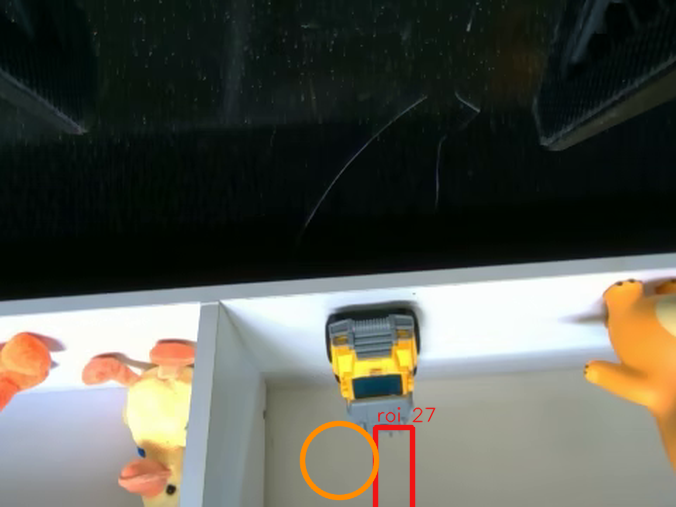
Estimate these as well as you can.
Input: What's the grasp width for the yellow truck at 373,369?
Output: ~2.2in
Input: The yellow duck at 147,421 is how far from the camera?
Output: ~13.3in
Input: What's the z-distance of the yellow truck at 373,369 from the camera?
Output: ~12.1in
